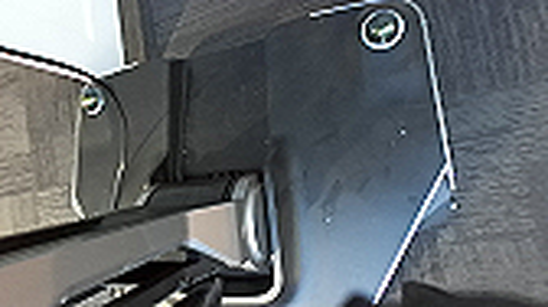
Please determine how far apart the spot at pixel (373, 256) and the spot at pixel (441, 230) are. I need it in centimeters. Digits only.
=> 34.6
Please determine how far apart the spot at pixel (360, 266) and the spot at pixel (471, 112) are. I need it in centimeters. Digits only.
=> 45.7
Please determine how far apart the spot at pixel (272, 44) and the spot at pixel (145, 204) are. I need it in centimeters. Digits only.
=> 31.8
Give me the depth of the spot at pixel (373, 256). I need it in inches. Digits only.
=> 14.8
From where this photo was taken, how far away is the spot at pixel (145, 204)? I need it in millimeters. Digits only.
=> 403
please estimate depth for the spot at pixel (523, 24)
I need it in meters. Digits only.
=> 0.579
